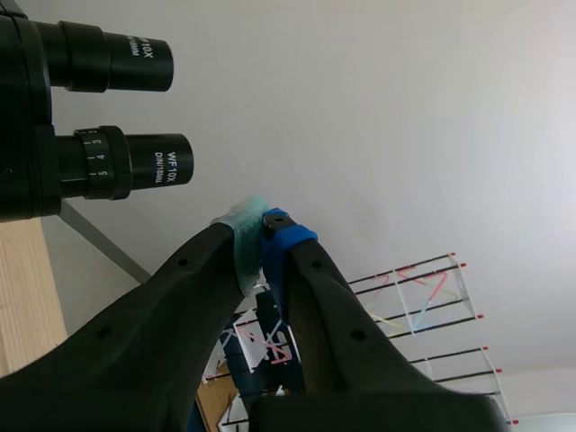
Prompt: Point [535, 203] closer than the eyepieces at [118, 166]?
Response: No.

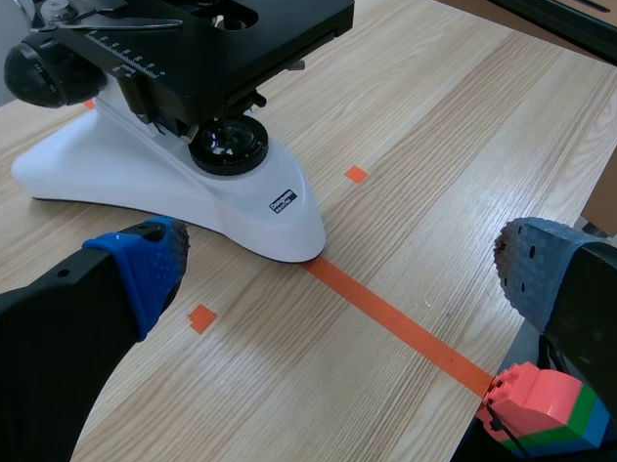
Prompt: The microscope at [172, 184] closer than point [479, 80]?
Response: Yes.

